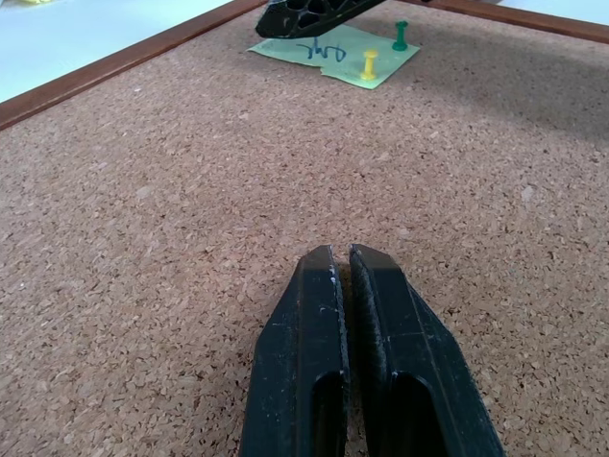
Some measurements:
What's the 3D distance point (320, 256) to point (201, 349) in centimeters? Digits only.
3.8
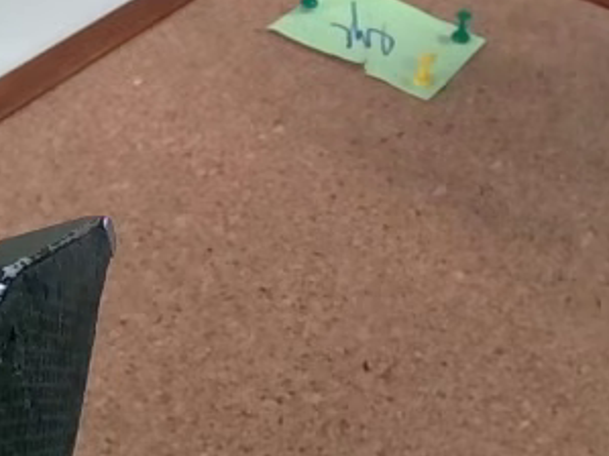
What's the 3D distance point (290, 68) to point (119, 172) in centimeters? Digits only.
8.4
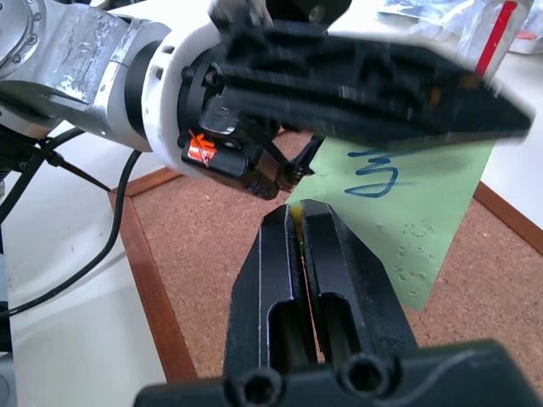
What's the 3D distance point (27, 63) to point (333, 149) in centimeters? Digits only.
13.2
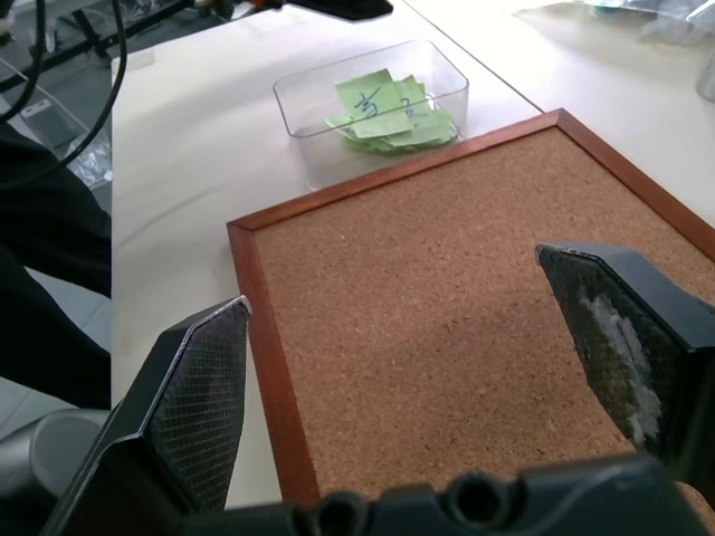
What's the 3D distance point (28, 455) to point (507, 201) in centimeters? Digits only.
39.0
